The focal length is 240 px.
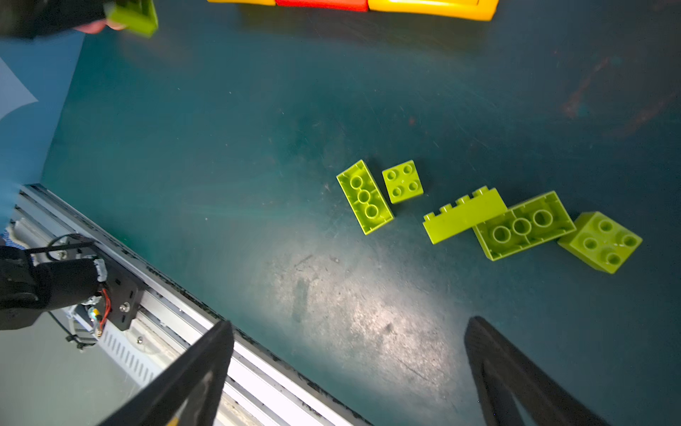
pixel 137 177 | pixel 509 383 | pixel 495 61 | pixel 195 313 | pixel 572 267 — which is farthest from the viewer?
pixel 137 177

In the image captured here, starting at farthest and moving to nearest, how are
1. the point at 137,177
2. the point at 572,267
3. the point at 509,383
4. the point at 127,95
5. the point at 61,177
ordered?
1. the point at 61,177
2. the point at 127,95
3. the point at 137,177
4. the point at 572,267
5. the point at 509,383

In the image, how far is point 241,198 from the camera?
31.4cm

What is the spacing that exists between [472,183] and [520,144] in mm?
53

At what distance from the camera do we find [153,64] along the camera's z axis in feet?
1.283

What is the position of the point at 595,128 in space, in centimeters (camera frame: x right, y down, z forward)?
(22.5, -6.3, 20.8)

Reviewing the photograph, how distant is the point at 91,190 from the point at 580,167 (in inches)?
26.38

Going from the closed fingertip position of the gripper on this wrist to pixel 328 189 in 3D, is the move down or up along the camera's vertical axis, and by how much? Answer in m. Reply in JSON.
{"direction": "up", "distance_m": 0.069}

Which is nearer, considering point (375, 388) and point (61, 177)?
point (375, 388)

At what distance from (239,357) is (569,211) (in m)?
0.375

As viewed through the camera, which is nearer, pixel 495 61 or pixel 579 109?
pixel 579 109

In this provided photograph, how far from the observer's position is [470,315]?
22.4cm

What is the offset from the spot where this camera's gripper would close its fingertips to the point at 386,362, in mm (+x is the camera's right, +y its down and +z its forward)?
(44, 98, 148)

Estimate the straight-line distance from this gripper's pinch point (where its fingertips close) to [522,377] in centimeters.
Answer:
5.5

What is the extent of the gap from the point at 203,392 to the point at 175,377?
2.2 cm

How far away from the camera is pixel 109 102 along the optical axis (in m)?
0.417

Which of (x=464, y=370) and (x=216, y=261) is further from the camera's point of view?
(x=216, y=261)

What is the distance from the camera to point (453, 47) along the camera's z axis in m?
0.250

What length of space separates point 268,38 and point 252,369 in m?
0.396

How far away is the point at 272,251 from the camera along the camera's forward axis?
293mm

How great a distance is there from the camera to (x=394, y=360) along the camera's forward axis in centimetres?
24.0

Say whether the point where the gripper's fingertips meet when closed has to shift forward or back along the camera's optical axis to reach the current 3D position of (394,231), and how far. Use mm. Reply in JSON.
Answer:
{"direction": "forward", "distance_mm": 157}

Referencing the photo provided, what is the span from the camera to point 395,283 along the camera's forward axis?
0.247 meters

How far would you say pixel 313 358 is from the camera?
26.6 cm

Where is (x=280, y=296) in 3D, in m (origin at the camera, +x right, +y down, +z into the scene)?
(-0.069, 0.100, 0.285)

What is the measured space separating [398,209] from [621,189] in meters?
0.182

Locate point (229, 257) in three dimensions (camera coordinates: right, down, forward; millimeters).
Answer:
(-143, 63, 312)
